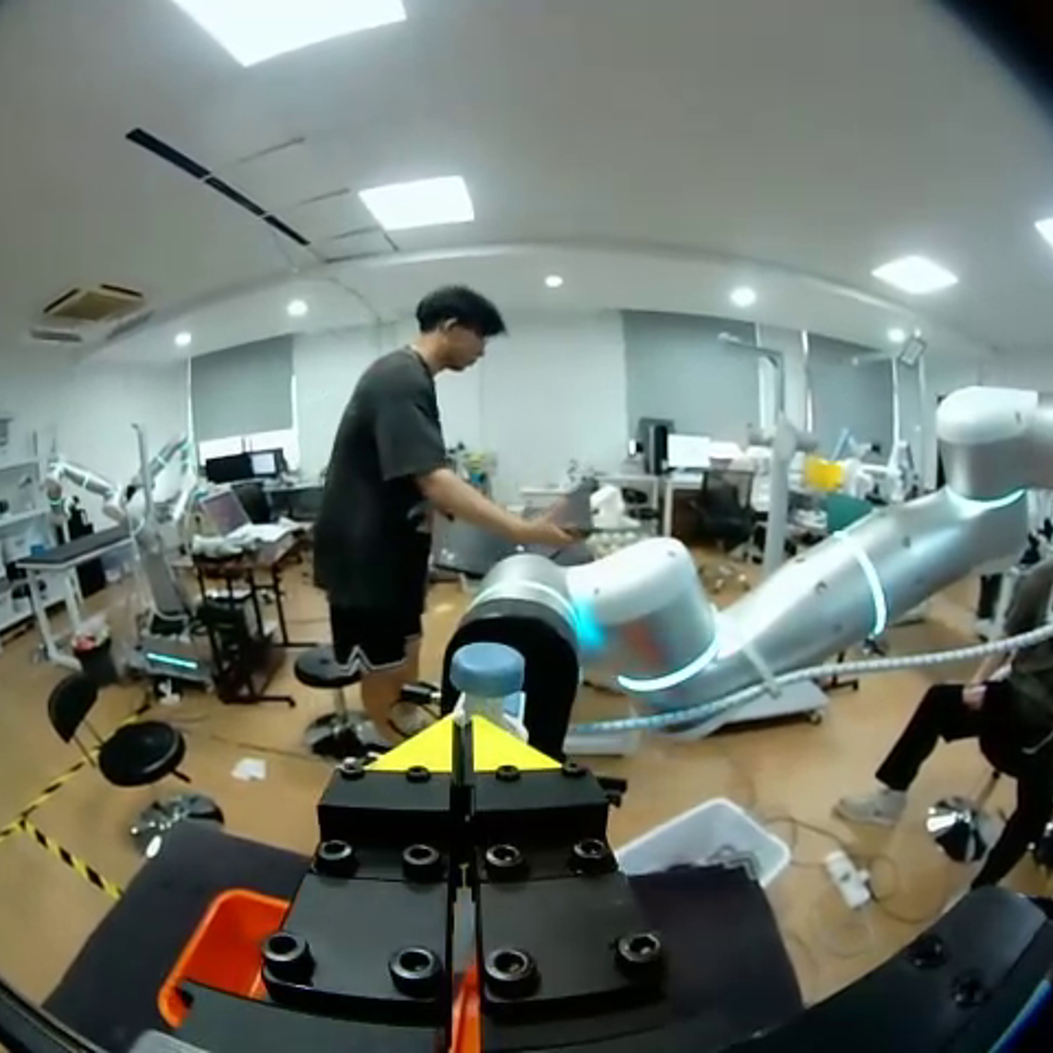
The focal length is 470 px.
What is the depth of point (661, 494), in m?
4.37
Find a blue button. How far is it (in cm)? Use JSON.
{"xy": [488, 670], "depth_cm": 10.8}
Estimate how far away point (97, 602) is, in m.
3.38
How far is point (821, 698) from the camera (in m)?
1.55
